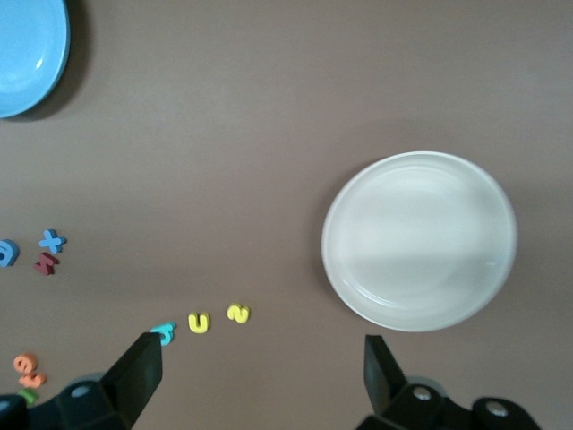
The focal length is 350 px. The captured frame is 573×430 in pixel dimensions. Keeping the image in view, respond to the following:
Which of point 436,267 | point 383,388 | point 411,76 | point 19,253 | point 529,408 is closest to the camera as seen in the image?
point 383,388

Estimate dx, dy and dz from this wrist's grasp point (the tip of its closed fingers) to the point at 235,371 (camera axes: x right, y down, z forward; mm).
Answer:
(-59, 141, 284)

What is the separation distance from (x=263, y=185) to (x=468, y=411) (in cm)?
31.9

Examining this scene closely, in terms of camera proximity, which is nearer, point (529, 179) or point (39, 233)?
point (529, 179)

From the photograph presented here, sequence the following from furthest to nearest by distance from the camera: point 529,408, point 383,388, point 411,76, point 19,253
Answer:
point 19,253 → point 529,408 → point 411,76 → point 383,388

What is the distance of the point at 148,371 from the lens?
0.14 m

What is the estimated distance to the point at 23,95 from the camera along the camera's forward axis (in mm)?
391

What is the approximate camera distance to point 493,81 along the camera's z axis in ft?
1.15

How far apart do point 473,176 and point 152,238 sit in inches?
14.48

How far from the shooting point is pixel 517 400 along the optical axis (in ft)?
1.37

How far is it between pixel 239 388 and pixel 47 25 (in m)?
0.48

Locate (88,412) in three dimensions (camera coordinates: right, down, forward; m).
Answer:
(-0.057, 0.055, 0.097)

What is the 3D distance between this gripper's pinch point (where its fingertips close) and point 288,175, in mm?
251

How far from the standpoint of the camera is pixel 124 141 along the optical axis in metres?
0.40

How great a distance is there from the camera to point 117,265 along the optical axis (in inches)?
17.10

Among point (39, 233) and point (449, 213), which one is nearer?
point (449, 213)

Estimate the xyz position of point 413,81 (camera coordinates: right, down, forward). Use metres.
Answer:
(0.129, -0.141, 0.358)

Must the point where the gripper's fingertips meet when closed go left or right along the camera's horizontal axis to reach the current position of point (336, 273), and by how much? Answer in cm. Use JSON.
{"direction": "right", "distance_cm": 6.4}

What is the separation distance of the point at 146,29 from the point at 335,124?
231 mm

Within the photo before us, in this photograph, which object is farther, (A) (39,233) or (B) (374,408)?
(A) (39,233)

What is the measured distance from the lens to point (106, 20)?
14.86 inches

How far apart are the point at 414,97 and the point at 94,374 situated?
53.4 centimetres

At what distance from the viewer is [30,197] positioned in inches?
16.85

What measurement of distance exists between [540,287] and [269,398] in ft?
1.16

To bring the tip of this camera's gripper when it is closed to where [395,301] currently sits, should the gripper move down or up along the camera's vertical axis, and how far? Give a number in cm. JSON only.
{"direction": "down", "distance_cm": 3.8}

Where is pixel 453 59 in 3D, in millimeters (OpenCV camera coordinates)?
(168, -160, 351)

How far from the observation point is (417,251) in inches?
15.30
